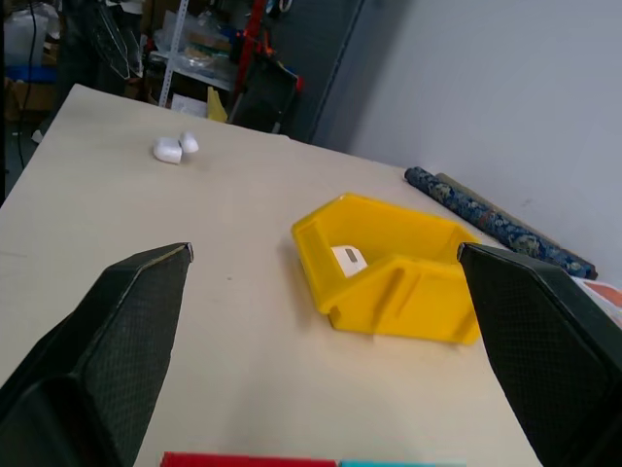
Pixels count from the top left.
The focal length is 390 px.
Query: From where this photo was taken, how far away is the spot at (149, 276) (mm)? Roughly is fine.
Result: 75 mm
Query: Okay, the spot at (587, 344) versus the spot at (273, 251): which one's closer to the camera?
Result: the spot at (587, 344)
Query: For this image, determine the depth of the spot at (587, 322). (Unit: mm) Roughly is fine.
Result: 61 mm
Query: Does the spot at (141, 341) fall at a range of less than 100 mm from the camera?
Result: yes
